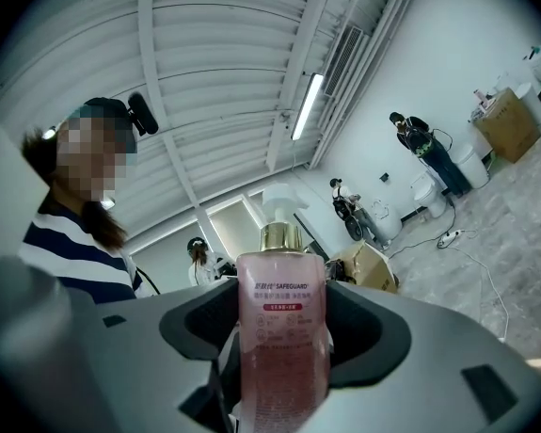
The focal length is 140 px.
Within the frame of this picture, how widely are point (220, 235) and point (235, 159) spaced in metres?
1.436

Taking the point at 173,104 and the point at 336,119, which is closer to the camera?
the point at 173,104

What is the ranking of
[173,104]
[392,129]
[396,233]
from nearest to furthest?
[173,104]
[392,129]
[396,233]

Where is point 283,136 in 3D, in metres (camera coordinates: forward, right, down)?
(2.575, 0.242, -1.569)

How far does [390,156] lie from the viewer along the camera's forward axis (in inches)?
81.06

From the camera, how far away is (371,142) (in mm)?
2256

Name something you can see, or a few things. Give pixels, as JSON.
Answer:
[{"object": "pink bottle", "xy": [283, 344]}]

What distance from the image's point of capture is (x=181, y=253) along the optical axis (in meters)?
2.345

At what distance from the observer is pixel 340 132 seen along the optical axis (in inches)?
106.50

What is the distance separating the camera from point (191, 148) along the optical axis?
5.886 feet

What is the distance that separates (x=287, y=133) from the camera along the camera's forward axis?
252.8cm

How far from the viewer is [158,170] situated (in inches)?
69.36

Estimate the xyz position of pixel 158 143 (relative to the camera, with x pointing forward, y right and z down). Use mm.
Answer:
(1465, -1455, -911)

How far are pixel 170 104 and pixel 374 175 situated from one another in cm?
363.4

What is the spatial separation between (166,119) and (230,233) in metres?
2.051

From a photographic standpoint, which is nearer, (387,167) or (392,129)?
(392,129)

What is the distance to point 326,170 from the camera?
3.591 m

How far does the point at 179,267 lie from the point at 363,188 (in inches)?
162.63
